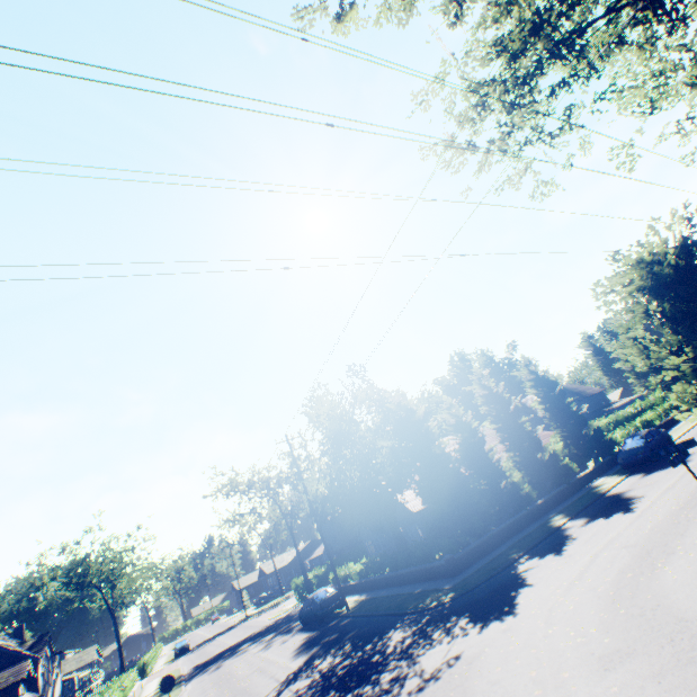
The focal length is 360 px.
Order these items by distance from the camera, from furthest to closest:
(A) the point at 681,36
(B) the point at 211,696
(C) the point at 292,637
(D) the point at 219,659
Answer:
(D) the point at 219,659 → (C) the point at 292,637 → (B) the point at 211,696 → (A) the point at 681,36

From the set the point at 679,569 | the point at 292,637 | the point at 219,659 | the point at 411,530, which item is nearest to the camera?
the point at 679,569

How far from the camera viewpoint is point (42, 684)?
4128 cm

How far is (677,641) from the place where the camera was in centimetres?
627

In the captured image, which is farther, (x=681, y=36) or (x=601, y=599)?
(x=681, y=36)

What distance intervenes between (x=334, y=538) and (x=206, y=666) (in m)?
26.6

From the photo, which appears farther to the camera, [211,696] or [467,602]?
[211,696]

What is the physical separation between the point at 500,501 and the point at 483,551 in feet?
14.2

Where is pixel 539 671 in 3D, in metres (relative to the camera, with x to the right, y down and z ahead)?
(3.90, 6.58, 7.35)

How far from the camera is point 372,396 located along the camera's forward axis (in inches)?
1138

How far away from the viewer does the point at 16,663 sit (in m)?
40.7

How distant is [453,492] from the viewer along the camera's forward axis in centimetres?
2159

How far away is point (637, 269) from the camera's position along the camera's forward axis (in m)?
7.67

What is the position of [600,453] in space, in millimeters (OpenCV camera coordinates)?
(19611, 8149, 27818)

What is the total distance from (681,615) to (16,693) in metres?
56.2

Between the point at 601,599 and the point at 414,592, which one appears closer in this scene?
the point at 601,599

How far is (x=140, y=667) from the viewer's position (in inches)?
1732

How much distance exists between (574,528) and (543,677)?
1128 cm

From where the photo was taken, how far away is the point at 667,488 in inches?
603

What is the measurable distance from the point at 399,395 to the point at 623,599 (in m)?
16.9

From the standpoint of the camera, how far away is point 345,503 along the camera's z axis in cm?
2744

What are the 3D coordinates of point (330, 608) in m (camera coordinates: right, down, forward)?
(-1.13, 16.76, 23.39)

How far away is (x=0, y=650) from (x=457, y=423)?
185 feet
